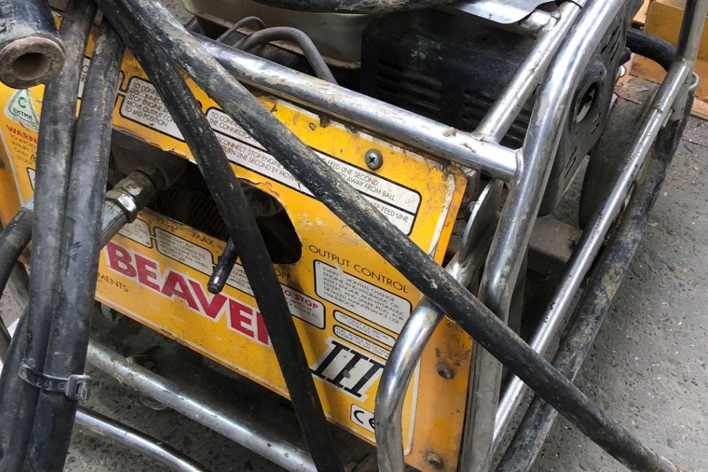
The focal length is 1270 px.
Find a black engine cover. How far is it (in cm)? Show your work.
Position in the image: (477, 76)
Endpoints: (363, 42), (606, 115)
Span in the image = sqrt((606 - 363)^2 + (115 - 42)^2) = 254 px
Actual span ≈ 22.0 cm
Distance = focal length * actual span / span in the image = 1270 * 22.0 / 254 = 110.0 cm
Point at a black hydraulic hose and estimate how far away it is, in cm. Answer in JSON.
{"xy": [358, 212], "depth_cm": 85.3}
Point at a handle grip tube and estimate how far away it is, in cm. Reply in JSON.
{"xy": [13, 12], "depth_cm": 80.3}
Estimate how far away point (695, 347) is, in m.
1.484
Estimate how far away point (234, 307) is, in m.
1.113
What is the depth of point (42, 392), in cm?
83.5
